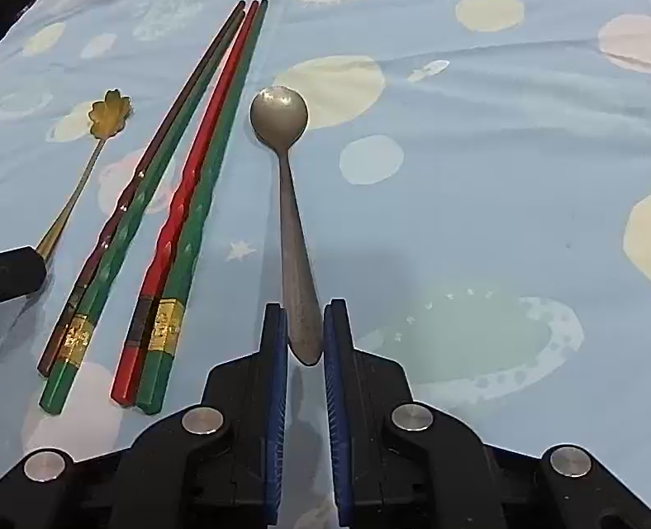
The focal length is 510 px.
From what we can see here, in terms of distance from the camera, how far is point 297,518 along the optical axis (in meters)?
0.13

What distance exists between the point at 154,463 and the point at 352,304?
97mm

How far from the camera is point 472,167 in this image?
0.17m

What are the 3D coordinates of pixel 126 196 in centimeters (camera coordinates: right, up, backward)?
(-8.6, 2.8, -21.0)

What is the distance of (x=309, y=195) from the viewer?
0.618 feet

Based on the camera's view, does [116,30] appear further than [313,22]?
Yes

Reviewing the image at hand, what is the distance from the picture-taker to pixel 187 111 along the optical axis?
231 millimetres

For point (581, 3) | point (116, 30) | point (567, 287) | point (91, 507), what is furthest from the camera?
point (116, 30)

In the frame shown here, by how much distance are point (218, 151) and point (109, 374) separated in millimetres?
101

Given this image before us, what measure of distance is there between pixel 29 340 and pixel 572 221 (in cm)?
21.0

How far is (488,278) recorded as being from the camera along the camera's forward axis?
0.15m

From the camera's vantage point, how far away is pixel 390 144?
192 millimetres

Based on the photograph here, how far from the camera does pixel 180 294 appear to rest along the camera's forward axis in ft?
0.57

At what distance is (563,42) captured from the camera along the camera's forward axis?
7.73 inches

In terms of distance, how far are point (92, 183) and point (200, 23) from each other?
12.8 centimetres

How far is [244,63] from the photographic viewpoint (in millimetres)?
241

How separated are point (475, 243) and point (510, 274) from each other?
16 mm

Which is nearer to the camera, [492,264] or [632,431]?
[632,431]

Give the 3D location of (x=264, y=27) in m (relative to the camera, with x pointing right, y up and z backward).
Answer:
(-0.033, 0.130, -0.261)

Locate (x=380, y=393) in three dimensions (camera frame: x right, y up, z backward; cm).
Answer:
(1.0, -2.4, -9.2)

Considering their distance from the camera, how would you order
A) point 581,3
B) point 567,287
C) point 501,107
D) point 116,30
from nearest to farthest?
point 567,287
point 501,107
point 581,3
point 116,30

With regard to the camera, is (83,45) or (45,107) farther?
(83,45)
